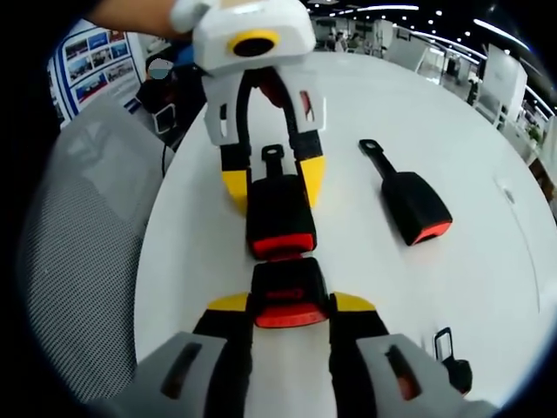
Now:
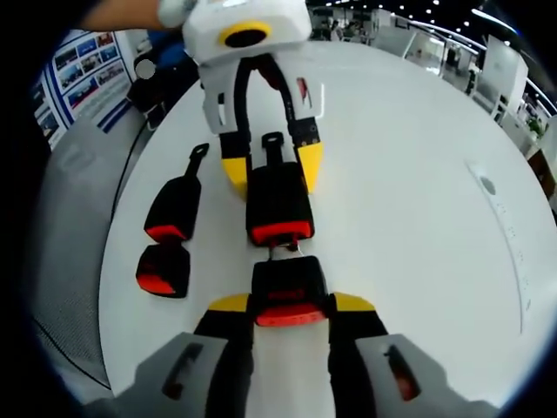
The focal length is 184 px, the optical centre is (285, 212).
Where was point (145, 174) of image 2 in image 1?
[195, 170]
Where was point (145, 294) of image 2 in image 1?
hidden
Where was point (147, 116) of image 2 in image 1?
[156, 118]
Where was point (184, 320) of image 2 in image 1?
[316, 351]
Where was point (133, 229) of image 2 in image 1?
[192, 239]
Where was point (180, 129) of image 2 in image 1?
hidden
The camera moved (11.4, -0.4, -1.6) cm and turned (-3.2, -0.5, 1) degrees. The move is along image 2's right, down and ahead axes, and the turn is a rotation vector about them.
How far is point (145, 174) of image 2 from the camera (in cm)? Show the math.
Same point in image 1: (195, 170)
Lens distortion: too large to triangulate
Estimated depth: about 24.1 cm
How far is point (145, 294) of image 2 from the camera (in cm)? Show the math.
Same point in image 1: hidden, so can't triangulate
Estimated depth: about 13.7 cm
